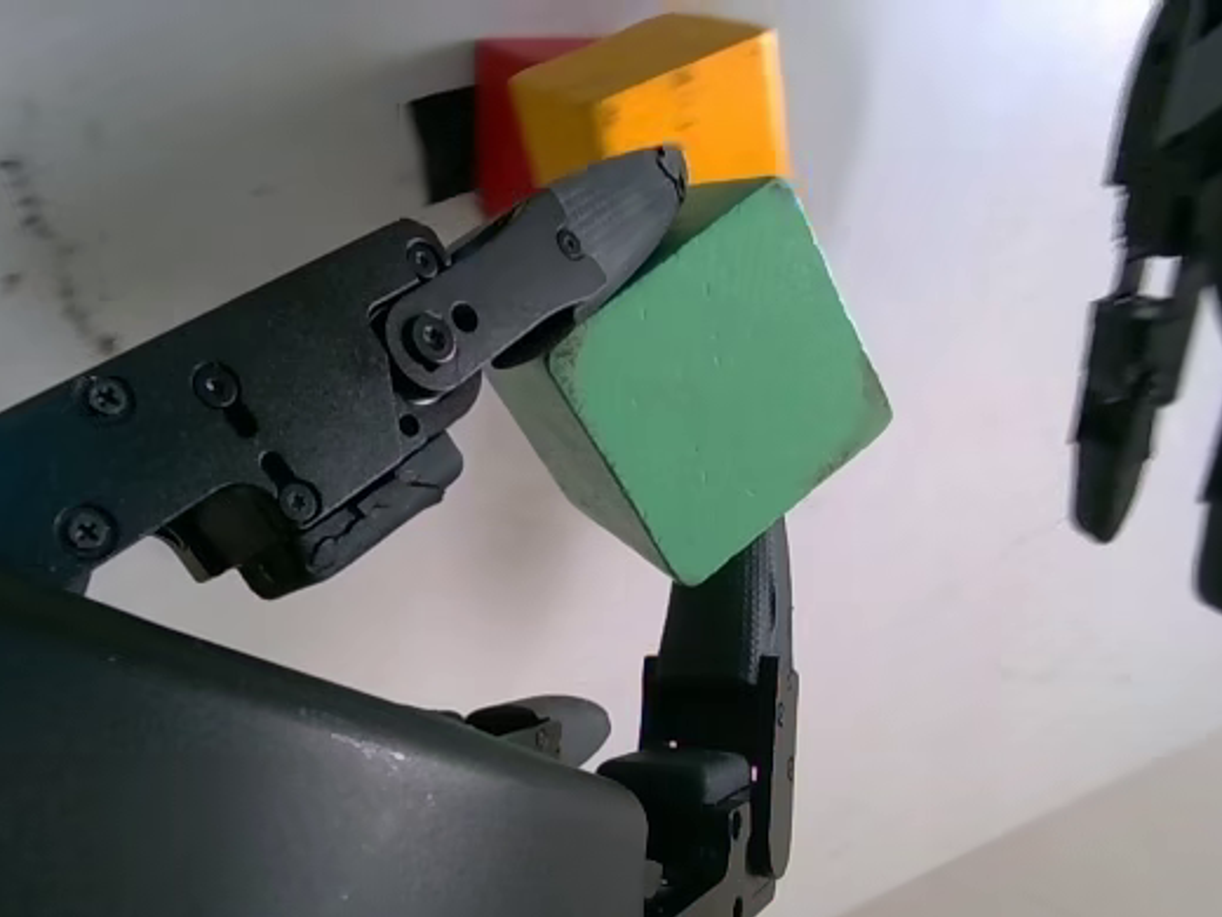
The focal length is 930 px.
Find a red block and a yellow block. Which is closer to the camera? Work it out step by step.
Red block: at (506, 177), depth ~ 26.0 cm
Yellow block: at (687, 81), depth ~ 19.6 cm
Compare the depths: 19.6 < 26.0
Closer: yellow block
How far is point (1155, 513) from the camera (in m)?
0.53
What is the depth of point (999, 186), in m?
0.36
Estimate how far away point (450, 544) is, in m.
0.35
